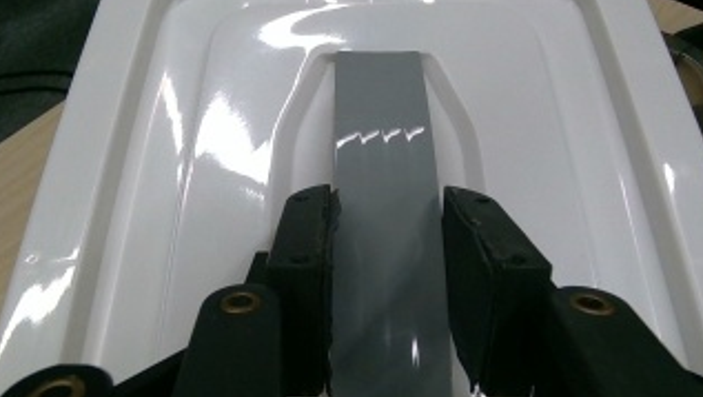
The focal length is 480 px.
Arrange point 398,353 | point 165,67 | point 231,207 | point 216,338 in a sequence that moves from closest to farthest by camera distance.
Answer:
point 216,338 < point 398,353 < point 231,207 < point 165,67

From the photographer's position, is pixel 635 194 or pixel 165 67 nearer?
pixel 635 194

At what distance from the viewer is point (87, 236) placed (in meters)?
0.099

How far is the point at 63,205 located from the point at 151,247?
2.1cm

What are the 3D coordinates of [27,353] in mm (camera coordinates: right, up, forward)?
(-61, -29, 90)

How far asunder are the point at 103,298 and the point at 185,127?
0.156ft

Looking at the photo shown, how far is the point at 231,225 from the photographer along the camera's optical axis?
0.349 feet

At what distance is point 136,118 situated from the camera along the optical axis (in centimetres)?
12.5

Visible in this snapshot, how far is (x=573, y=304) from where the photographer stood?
6.8cm

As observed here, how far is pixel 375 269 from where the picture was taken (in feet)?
0.304

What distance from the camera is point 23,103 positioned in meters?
1.286

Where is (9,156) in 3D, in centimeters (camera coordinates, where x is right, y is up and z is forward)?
(-26.8, 3.3, 37.4)

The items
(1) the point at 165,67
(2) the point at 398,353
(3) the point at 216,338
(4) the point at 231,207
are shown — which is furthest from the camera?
(1) the point at 165,67

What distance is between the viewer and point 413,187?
0.100 meters

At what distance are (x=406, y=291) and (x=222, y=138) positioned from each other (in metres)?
0.062

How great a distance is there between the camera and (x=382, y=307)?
0.297 feet

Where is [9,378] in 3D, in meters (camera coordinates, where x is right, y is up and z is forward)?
(-0.064, -0.033, 0.088)

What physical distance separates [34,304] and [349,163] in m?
0.068

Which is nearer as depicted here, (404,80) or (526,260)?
(526,260)

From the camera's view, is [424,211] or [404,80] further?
[404,80]

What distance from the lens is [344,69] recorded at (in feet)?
0.392

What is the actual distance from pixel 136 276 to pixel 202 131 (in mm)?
41
